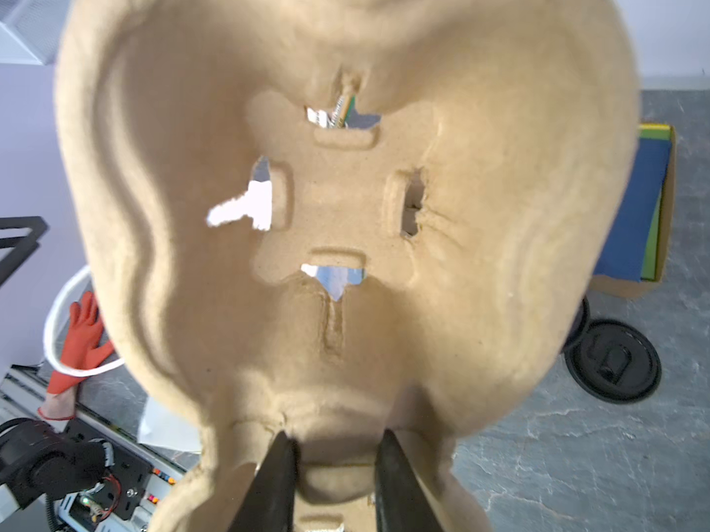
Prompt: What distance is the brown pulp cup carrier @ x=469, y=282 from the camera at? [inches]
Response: 3.4 in

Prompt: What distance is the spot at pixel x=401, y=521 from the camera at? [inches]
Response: 2.5 in

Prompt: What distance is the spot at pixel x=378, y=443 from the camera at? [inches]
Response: 3.4 in

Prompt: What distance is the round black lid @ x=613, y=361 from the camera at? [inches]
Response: 15.7 in

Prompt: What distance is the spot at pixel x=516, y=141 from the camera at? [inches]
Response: 2.7 in

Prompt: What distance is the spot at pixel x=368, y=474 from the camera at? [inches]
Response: 3.4 in

